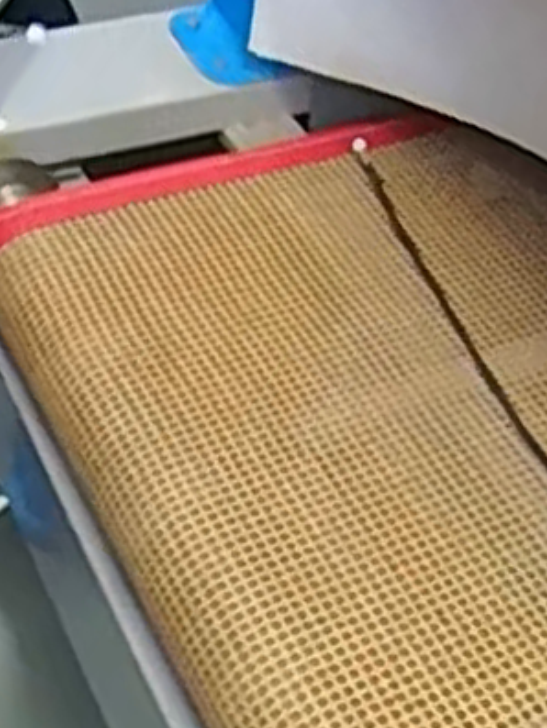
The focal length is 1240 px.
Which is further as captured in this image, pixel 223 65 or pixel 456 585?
pixel 223 65

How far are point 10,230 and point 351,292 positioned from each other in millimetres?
163

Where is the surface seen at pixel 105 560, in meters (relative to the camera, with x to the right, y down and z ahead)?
(-0.071, 0.084, 0.525)

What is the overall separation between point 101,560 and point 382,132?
0.920 ft

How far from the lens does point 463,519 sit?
508mm

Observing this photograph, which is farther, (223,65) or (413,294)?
(223,65)

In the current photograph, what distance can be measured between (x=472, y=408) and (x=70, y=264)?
0.649 feet

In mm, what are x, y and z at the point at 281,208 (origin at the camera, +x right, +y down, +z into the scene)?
(4, -78, 623)

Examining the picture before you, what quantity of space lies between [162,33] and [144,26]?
12mm

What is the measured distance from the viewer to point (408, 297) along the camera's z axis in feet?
1.913

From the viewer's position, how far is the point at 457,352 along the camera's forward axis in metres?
0.560

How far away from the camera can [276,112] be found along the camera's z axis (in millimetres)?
698

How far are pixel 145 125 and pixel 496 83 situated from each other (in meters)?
0.200

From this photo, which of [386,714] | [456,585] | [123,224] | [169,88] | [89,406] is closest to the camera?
[386,714]

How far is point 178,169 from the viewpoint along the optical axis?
63.9cm

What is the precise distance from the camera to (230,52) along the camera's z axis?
2.280ft

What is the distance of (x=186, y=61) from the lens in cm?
69.4

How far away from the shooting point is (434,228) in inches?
24.76

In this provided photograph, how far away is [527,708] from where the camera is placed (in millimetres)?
443

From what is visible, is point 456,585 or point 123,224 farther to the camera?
point 123,224

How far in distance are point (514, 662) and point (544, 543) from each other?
0.057 meters

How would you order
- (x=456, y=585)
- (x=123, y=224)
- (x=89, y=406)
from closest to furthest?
(x=456, y=585)
(x=89, y=406)
(x=123, y=224)

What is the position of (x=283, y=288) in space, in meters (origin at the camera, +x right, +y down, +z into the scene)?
(0.005, -0.036, 0.591)
